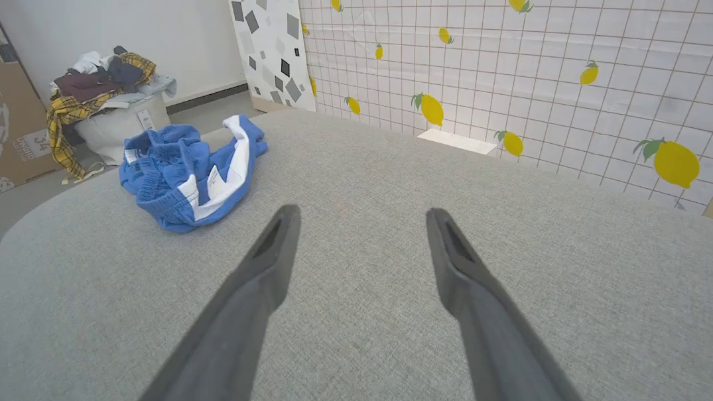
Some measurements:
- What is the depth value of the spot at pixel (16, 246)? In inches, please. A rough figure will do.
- 14 in
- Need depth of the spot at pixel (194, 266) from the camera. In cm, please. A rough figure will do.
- 28 cm
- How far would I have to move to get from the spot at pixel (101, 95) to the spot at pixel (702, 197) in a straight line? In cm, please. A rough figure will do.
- 177 cm
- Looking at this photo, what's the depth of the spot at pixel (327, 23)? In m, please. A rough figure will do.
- 1.10 m
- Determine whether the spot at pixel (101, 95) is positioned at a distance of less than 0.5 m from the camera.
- no
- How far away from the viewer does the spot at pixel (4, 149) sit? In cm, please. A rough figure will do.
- 122 cm
